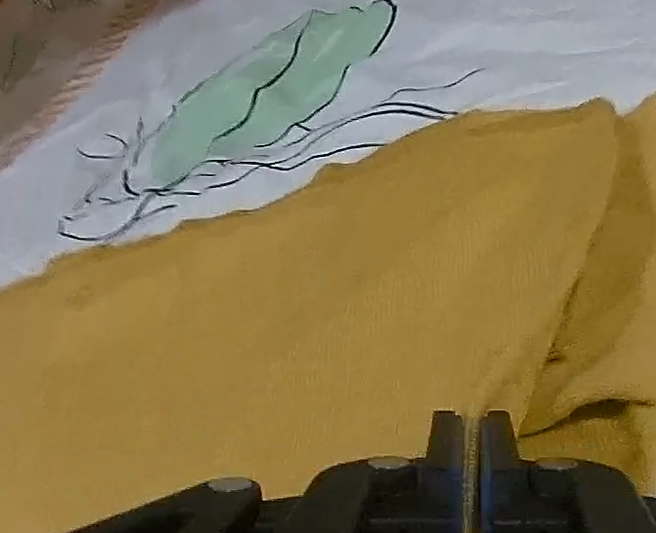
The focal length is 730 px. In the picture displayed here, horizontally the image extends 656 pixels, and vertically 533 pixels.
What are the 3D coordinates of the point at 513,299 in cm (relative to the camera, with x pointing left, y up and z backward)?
(-5.0, -0.9, -19.5)

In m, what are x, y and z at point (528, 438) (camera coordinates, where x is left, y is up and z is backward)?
(-0.045, -0.040, -0.159)

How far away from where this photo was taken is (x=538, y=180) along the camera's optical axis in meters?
0.234

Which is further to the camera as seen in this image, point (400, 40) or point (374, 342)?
point (400, 40)

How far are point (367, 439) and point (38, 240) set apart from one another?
40.8 centimetres

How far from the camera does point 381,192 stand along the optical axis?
28.1 centimetres

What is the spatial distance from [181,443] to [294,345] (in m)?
0.048

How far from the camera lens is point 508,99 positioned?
0.313 m

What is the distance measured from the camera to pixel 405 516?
0.096 meters

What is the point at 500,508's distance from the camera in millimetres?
96

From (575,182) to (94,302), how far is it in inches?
8.97

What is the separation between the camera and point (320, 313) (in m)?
0.237

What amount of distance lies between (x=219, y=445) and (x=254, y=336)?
0.045 meters

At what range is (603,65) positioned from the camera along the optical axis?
302 millimetres

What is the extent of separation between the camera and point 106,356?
0.293 m

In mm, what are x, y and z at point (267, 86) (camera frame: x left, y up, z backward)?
(47, 132, -528)

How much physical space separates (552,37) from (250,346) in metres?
0.228

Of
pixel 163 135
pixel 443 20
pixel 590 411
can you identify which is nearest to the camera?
pixel 590 411

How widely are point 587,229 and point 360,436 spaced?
3.46 inches

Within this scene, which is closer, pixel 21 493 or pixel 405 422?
pixel 405 422

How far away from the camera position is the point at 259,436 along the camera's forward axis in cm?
20.8

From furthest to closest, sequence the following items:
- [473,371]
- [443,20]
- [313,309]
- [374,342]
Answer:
[443,20]
[313,309]
[374,342]
[473,371]

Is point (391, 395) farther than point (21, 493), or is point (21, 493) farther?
point (21, 493)
